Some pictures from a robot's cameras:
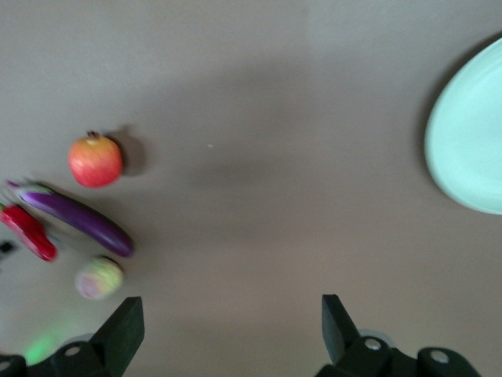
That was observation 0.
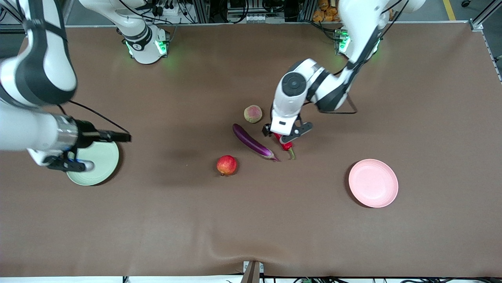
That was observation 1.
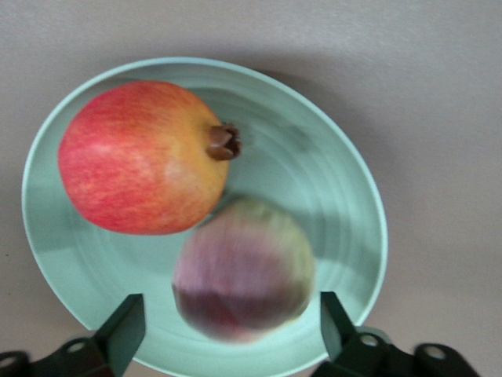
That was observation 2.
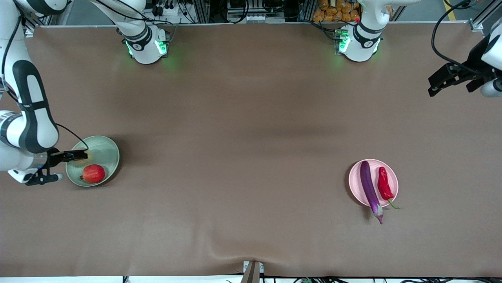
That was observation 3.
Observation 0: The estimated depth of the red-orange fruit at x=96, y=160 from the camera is 43.7 centimeters.
